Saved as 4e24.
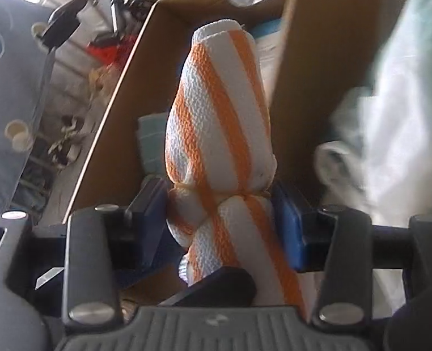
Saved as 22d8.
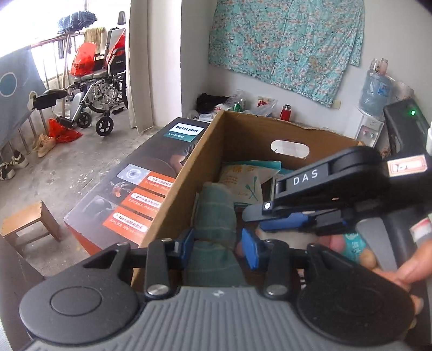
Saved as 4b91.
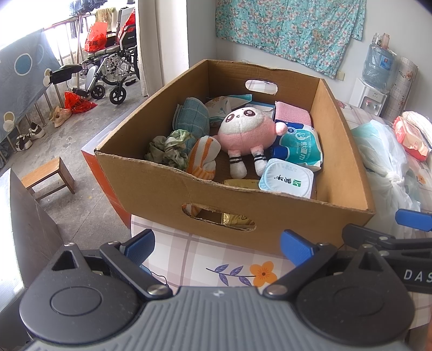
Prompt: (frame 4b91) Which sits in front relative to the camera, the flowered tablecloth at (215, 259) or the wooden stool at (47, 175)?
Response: flowered tablecloth

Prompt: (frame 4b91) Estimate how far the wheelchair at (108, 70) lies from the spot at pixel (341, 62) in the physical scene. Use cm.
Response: 205.6

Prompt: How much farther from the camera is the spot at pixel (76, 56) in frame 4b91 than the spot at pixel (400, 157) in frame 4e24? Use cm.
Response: 111.3

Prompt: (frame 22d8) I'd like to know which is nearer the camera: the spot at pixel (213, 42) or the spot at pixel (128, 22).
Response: spot at pixel (128, 22)

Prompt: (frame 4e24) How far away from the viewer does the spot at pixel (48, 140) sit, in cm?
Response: 246.7

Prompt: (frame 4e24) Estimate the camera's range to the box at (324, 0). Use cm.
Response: 34.8

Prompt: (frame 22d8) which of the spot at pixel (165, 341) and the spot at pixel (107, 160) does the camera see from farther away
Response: spot at pixel (107, 160)

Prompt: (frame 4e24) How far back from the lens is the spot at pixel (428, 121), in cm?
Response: 19.7

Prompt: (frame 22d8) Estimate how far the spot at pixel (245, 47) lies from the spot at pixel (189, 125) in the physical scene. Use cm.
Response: 135.3

